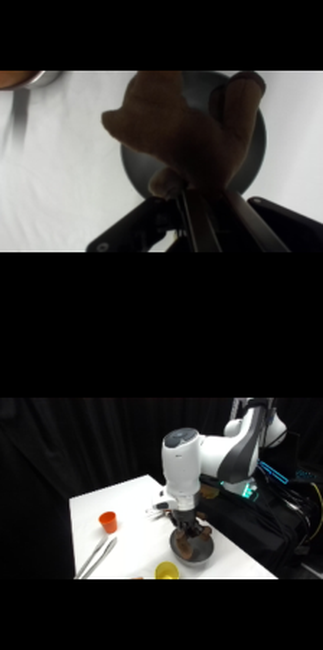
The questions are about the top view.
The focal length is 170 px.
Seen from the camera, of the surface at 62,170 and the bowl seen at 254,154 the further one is the surface at 62,170.
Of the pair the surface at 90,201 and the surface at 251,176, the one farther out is the surface at 90,201.
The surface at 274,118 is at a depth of 26.9 cm.
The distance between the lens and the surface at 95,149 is 26.6 cm.
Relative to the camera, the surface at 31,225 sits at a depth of 28.5 cm.
